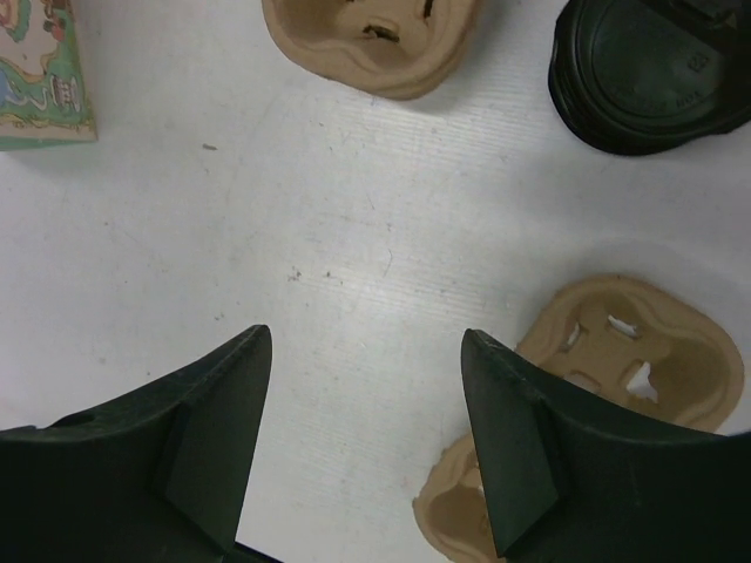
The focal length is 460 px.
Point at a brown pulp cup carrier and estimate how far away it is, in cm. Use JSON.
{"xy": [392, 49], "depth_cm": 24.3}
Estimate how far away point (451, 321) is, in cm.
30.9
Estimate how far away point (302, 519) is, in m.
0.391
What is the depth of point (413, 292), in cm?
31.3
